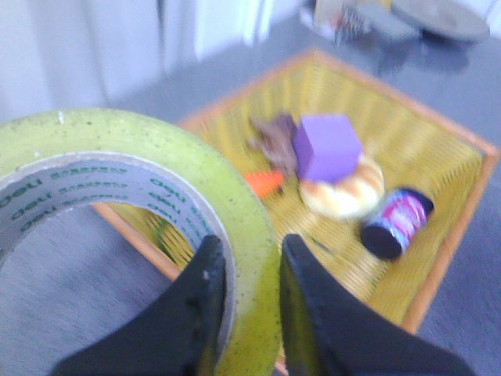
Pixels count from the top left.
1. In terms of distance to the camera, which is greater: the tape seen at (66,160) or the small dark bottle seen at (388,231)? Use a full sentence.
For the tape seen at (66,160) versus the small dark bottle seen at (388,231), the deeper object is the small dark bottle.
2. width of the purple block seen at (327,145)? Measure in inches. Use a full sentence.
From the image, the width of the purple block seen at (327,145) is estimated at 3.1 in.
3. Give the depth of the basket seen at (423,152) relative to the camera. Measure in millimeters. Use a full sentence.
The basket seen at (423,152) has a depth from the camera of 506 mm.
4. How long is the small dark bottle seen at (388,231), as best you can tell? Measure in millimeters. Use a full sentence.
The object referred to as the small dark bottle seen at (388,231) is roughly 85 mm long.
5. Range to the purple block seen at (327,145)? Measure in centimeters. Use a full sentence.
The purple block seen at (327,145) is at a depth of 43.6 cm.
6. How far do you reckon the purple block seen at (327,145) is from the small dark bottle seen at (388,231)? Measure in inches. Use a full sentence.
The purple block seen at (327,145) and the small dark bottle seen at (388,231) are 4.4 in apart.
